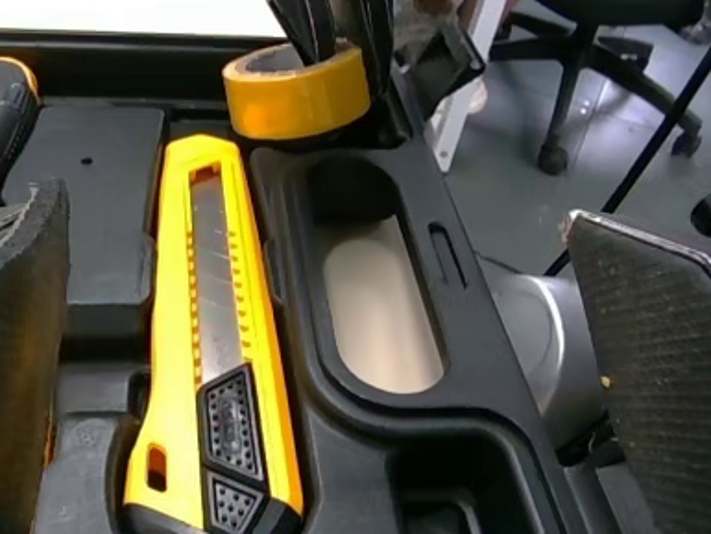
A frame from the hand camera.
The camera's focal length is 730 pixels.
Prompt: Identify whichever of the point at (525, 405) and the point at (30, 58) lies farther from the camera.
Response: point at (30, 58)

Prompt: Identify whichever of the point at (174, 113) and the point at (37, 270) lies farther from the camera.
Response: point at (174, 113)

Prompt: Identify whichever of the point at (216, 145) and the point at (106, 412) lies farther from the camera.
Response: point at (216, 145)

